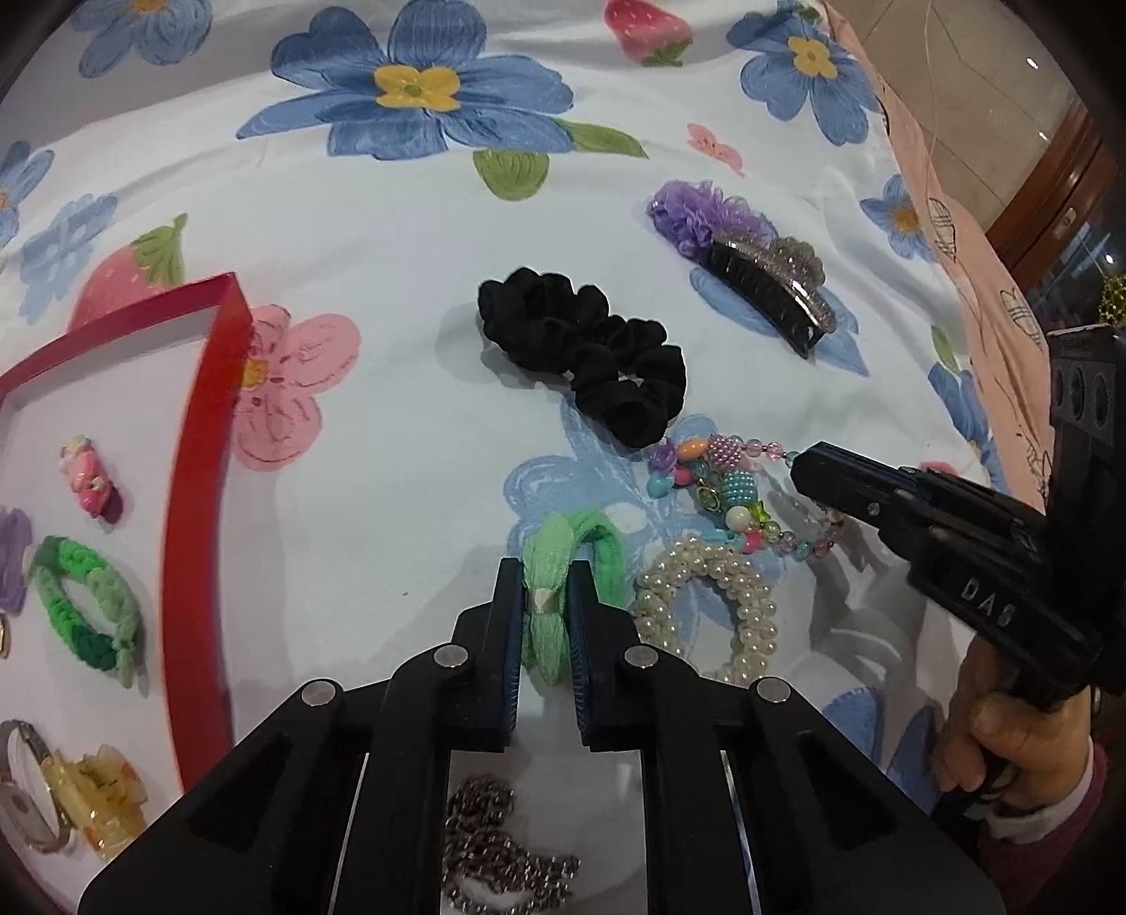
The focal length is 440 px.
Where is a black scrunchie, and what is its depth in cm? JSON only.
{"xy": [583, 351], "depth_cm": 15.5}
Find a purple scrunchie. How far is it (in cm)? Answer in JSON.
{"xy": [696, 210], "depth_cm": 23.2}
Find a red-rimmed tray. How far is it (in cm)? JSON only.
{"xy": [205, 450], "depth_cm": 10.9}
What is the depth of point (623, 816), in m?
0.101
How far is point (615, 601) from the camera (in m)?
0.129
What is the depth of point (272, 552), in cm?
11.8
